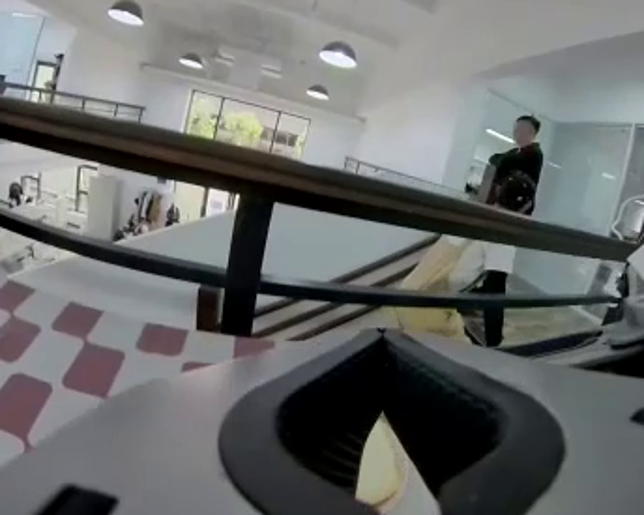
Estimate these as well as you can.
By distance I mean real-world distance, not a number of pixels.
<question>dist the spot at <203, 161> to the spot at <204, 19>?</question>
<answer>around 6.16 metres</answer>
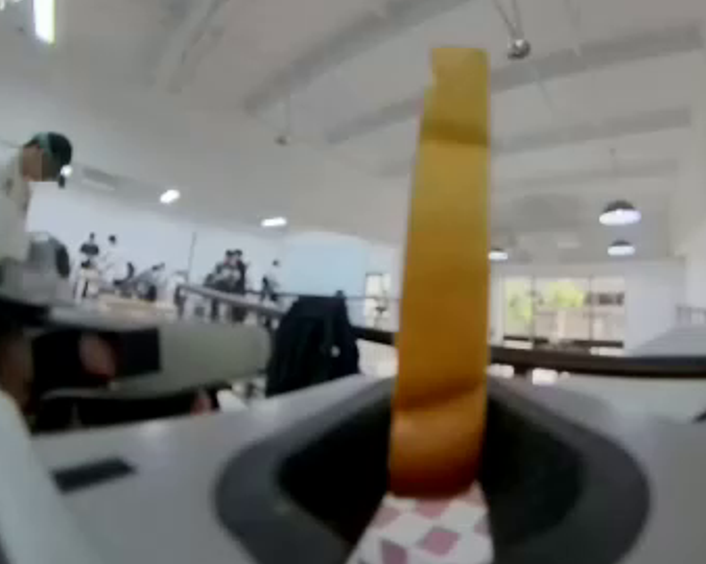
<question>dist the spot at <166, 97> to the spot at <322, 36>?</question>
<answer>around 2.43 metres</answer>
